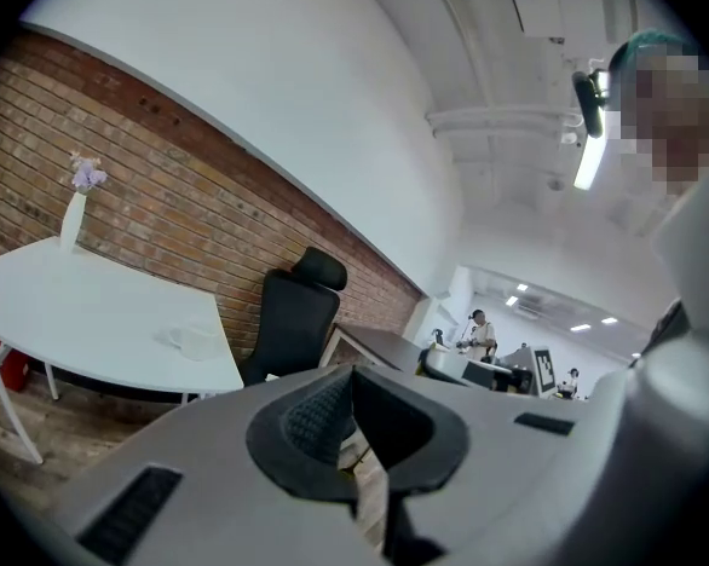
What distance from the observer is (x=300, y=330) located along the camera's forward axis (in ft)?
3.38

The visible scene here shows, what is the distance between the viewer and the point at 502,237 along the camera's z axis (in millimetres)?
2355

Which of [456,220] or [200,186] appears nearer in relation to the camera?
[200,186]

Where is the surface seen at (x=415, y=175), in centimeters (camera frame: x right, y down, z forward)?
(56.2, -97.6, 147.2)

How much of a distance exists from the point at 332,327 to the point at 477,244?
101.15 inches

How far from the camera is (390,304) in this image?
7.019ft

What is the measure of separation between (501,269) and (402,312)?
5.284 ft

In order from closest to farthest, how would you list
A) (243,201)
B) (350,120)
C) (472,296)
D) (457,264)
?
(243,201)
(350,120)
(457,264)
(472,296)

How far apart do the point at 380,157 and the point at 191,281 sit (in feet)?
4.42

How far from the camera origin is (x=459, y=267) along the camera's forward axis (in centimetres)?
275.1

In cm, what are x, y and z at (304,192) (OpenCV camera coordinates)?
(-27.4, -49.1, 91.0)

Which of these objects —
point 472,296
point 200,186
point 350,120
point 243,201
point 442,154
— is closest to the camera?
point 200,186

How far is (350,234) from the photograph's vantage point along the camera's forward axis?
4.348 feet

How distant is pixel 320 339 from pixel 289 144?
1.10 m

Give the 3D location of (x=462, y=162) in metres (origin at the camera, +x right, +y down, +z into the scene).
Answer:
(1.483, -1.626, 1.989)

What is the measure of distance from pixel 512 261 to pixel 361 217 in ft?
8.16

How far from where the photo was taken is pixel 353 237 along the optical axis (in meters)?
1.37

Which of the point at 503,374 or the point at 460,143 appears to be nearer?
the point at 503,374

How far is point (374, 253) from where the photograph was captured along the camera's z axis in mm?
1613

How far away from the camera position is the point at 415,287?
2.36 metres

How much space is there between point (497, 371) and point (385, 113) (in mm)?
1531

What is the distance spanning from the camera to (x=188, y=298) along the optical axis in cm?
61.1
